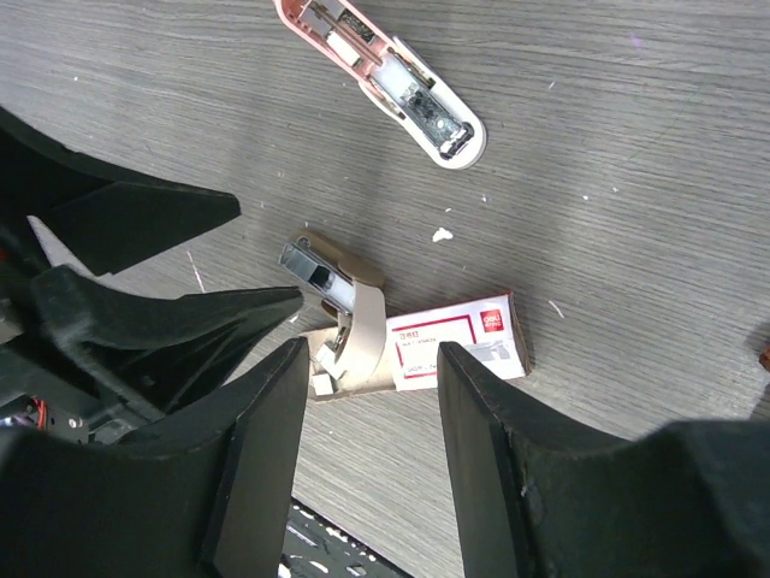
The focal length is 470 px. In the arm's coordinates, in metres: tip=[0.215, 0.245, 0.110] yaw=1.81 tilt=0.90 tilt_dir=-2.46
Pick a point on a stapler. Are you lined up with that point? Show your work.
Stapler: pixel (400, 83)
Spot straight below the gripper: (459, 317)
Offset right in the image ≈ -0.026 m
Offset up in the image ≈ 0.108 m
Image right, in the arm's axes = (cos(yaw), sin(yaw)) = (cos(1.81), sin(1.81)) = (-0.237, 0.972)
Image up, in the arm's axes = (-sin(yaw), cos(yaw)) = (-0.972, -0.237)
Move = offset right × image right + offset up × image up = -0.026 × (-0.237, 0.972) + 0.108 × (-0.972, -0.237) = (-0.099, -0.051) m
Target = tip + move = (0.215, 0.245) + (-0.099, -0.051) = (0.116, 0.194) m
Length of the move = √((-0.099)² + (-0.051)²) = 0.111 m
Lined up (within 0.02 m)? 0.111 ≥ 0.02, so no
